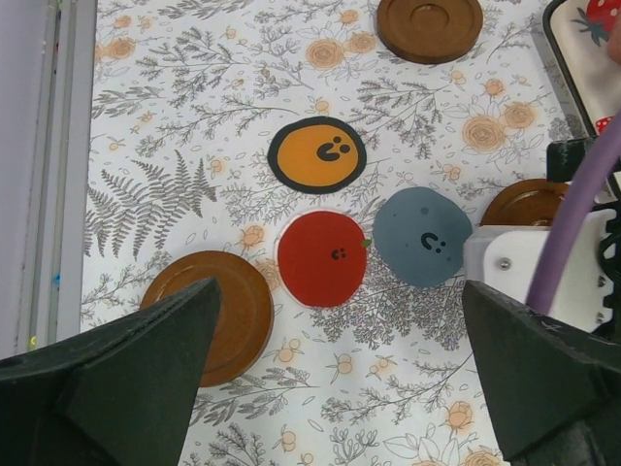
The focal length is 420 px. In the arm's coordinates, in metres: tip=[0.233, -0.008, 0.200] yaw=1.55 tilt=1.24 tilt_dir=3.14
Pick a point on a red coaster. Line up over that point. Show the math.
Red coaster: at (321, 248)
Where the gripper would land: (352, 350)
Gap right in the picture ~ -0.026 m
Gap up in the picture ~ 0.085 m
Picture right, in the arm's axes = (cos(yaw), sin(yaw)) = (cos(1.55), sin(1.55)) = (0.021, 1.000)
Picture up, in the arm's axes = (-sin(yaw), cos(yaw)) = (-1.000, 0.021)
Move = gap right * picture right + gap up * picture up = -0.026 * (0.021, 1.000) + 0.085 * (-1.000, 0.021) = (-0.086, -0.024) m
Target = tip + move = (0.233, -0.008) + (-0.086, -0.024) = (0.147, -0.032) m
Length of the move = sqrt((-0.086)**2 + (-0.024)**2) = 0.089 m
Lined up already (within 0.02 m)? 0.089 >= 0.02, so no
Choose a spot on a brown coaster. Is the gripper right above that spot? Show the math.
Brown coaster: at (427, 28)
Where the gripper would land: (352, 350)
Gap right in the picture ~ 0.079 m
Gap up in the picture ~ 0.323 m
Picture right, in the arm's axes = (cos(yaw), sin(yaw)) = (cos(1.55), sin(1.55)) = (0.021, 1.000)
Picture up, in the arm's axes = (-sin(yaw), cos(yaw)) = (-1.000, 0.021)
Move = gap right * picture right + gap up * picture up = 0.079 * (0.021, 1.000) + 0.323 * (-1.000, 0.021) = (-0.321, 0.086) m
Target = tip + move = (0.233, -0.008) + (-0.321, 0.086) = (-0.088, 0.078) m
Length of the move = sqrt((-0.321)**2 + 0.086**2) = 0.332 m
Lined up (within 0.02 m)? 0.332 >= 0.02, so no
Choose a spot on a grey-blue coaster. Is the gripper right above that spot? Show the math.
Grey-blue coaster: at (421, 230)
Where the gripper would land: (352, 350)
Gap right in the picture ~ 0.060 m
Gap up in the picture ~ 0.100 m
Picture right, in the arm's axes = (cos(yaw), sin(yaw)) = (cos(1.55), sin(1.55)) = (0.021, 1.000)
Picture up, in the arm's axes = (-sin(yaw), cos(yaw)) = (-1.000, 0.021)
Move = gap right * picture right + gap up * picture up = 0.060 * (0.021, 1.000) + 0.100 * (-1.000, 0.021) = (-0.099, 0.062) m
Target = tip + move = (0.233, -0.008) + (-0.099, 0.062) = (0.134, 0.054) m
Length of the move = sqrt((-0.099)**2 + 0.062**2) = 0.117 m
Lined up (within 0.02 m)? 0.117 >= 0.02, so no
